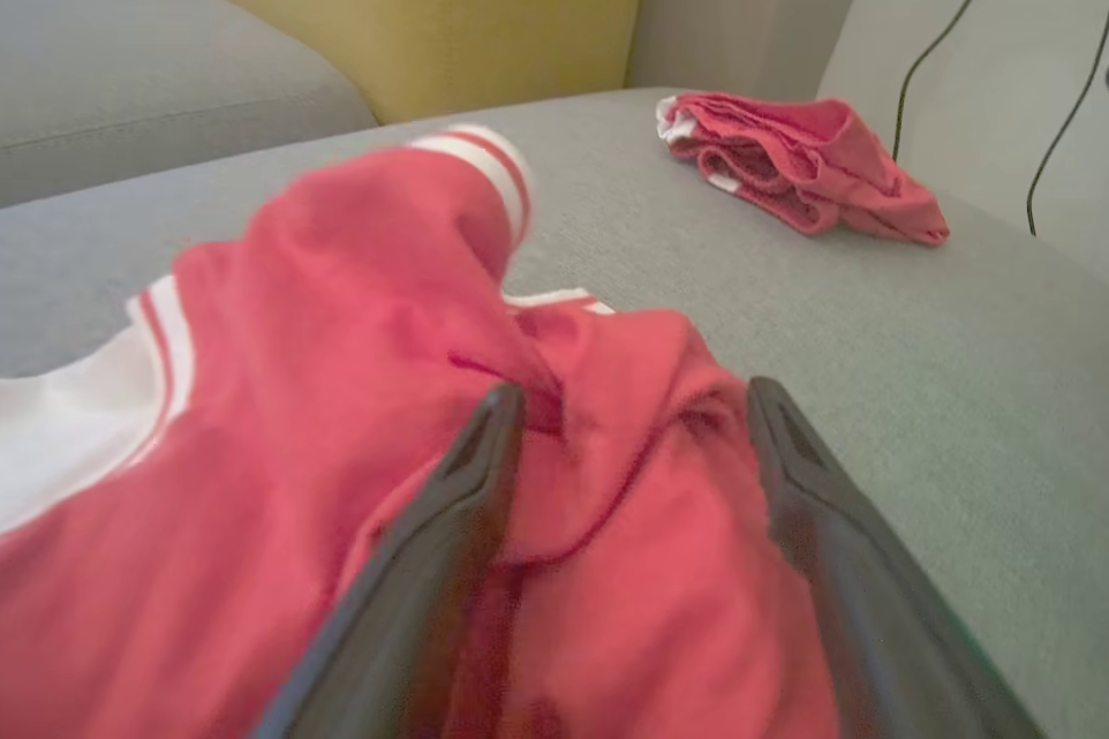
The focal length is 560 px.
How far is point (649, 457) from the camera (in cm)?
9.8
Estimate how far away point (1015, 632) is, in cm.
19.1
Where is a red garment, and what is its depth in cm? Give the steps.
Location: (794, 155)
Edge pixels: (797, 229), (808, 102)
Apparent size = √((808 - 797)² + (229 - 102)²) = 127 px
Physical size ≈ 7.1 cm
Distance from the camera = focal length × physical size / apparent size = 560 × 7.1 / 127 = 31.3 cm
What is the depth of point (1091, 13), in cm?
56.0
